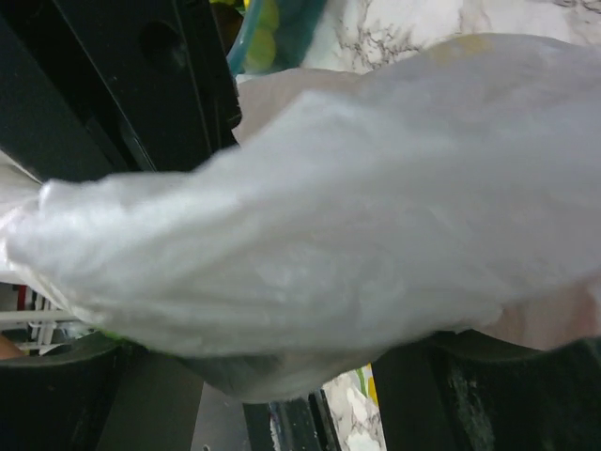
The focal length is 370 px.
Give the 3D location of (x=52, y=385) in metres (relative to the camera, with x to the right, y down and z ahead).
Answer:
(-0.034, 0.021, 0.049)

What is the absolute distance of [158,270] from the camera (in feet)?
0.208

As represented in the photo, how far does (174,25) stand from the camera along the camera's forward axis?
6.8cm

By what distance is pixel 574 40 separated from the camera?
19.3cm

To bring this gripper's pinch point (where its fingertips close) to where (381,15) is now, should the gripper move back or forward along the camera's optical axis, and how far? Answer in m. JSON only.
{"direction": "forward", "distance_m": 0.160}

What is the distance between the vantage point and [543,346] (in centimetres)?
18.3

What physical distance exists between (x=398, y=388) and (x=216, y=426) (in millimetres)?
485

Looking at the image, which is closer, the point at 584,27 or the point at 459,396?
the point at 459,396

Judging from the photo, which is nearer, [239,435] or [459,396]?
[459,396]

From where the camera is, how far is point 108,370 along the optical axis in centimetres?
6.2

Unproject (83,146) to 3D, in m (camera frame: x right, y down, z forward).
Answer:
(-0.043, -0.016, 0.071)

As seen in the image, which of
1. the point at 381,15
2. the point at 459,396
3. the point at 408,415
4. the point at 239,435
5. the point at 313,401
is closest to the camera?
the point at 459,396

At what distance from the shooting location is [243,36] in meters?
0.327

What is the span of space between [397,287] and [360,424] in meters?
0.265

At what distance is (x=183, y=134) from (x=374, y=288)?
0.050m

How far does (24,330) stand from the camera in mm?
1767

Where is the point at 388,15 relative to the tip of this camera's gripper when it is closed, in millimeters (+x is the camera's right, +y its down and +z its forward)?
(77, -195, 154)

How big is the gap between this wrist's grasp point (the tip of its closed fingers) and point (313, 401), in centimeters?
24.3

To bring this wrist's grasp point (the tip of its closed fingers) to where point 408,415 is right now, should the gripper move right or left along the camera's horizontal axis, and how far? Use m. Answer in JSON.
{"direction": "right", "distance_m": 0.028}

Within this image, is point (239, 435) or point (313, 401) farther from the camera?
point (239, 435)

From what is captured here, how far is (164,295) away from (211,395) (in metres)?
0.507

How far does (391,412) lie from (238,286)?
0.172ft

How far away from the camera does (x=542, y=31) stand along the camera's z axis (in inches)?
8.12

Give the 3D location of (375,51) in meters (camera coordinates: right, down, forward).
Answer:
(0.061, -0.150, 0.311)

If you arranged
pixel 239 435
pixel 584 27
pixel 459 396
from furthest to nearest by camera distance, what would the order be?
pixel 239 435 → pixel 584 27 → pixel 459 396

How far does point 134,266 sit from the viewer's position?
0.063 meters
